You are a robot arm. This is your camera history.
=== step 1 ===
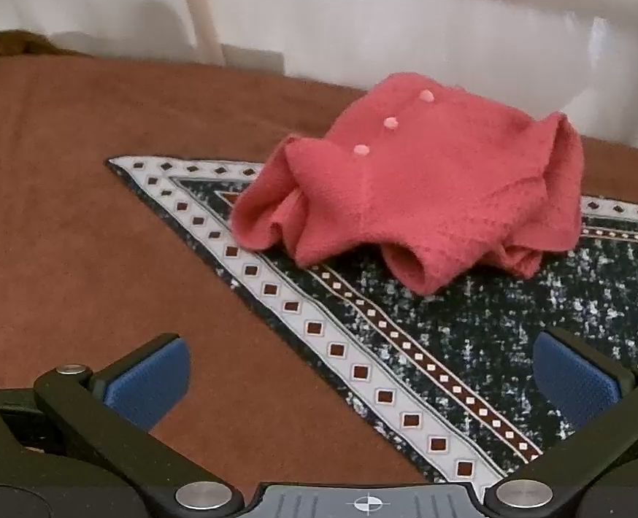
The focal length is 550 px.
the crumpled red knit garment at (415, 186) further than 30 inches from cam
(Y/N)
N.
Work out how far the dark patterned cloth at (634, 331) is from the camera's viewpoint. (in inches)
13
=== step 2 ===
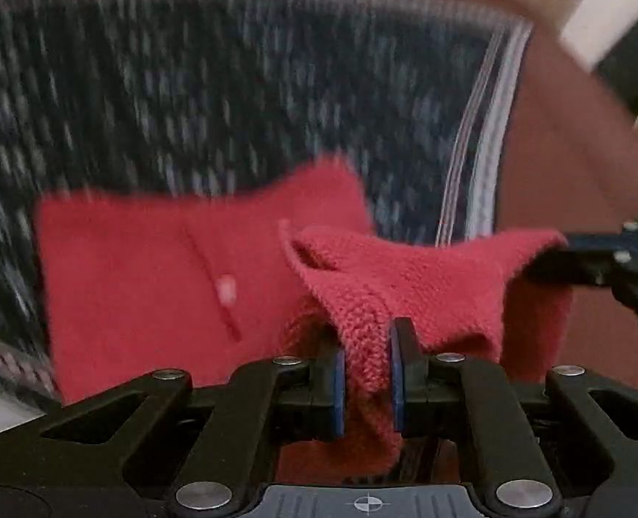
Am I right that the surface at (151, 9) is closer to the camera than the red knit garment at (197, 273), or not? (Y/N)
N.
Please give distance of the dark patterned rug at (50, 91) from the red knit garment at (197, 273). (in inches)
7
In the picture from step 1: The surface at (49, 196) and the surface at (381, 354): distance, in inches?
12
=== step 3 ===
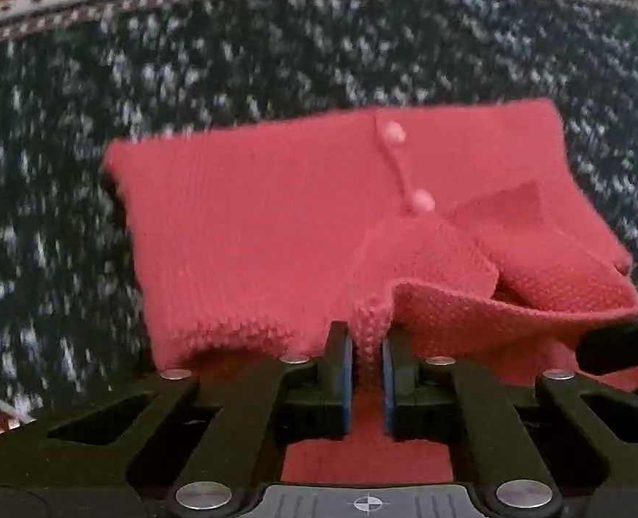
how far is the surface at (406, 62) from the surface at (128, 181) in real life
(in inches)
8
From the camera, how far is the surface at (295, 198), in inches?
8
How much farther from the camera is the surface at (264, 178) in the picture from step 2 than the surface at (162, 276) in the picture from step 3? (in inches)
8
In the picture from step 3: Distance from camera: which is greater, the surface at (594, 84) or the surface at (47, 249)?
surface at (594, 84)
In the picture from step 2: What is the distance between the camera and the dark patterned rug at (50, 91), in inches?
14
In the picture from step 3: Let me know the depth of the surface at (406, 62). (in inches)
13
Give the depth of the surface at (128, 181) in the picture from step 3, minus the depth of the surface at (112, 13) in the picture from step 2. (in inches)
-8
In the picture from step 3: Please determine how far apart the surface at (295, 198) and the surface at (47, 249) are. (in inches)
4
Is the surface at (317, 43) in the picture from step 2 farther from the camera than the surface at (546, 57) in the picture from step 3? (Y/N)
Y.
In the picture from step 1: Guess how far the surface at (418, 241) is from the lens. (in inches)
12
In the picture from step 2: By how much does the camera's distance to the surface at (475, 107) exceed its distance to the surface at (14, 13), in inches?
8
